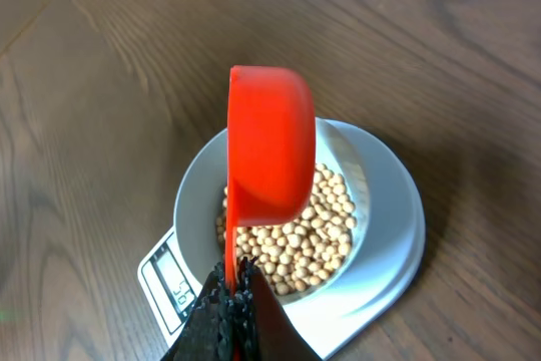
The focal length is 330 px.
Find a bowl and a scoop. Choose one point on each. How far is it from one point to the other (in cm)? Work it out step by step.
Bowl: at (199, 199), depth ≈ 22.9 cm
Scoop: at (271, 106), depth ≈ 10.0 cm
Offset across the image ≈ 4.9 cm
Depth offset = 22.9 - 10.0 = 12.9 cm
Total distance = sqrt(offset across the image^2 + depth offset^2) = sqrt(4.9^2 + 12.9^2) = 13.8 cm
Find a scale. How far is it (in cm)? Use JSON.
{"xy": [331, 317], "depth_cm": 19.2}
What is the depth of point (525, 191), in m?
0.202
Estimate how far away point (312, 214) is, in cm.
20.8
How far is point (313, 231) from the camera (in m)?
0.204
